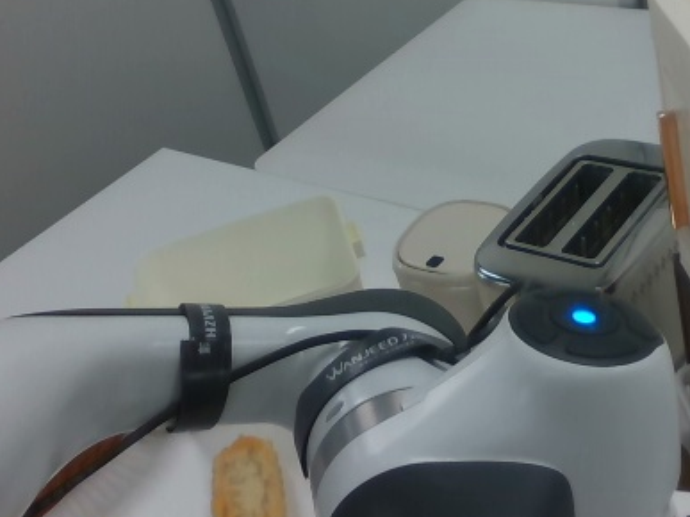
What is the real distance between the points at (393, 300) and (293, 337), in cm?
5.7
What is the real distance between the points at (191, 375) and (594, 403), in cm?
20.3
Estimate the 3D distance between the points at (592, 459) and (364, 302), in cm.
15.6
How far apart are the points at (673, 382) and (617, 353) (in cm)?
3.8
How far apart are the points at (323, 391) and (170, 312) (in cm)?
8.8
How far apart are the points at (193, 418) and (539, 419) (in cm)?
18.8
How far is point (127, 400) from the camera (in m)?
0.527
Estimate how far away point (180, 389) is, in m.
0.539
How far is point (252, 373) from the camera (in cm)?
55.2
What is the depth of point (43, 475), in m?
0.472
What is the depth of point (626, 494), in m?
0.486
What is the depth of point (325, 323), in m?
0.563
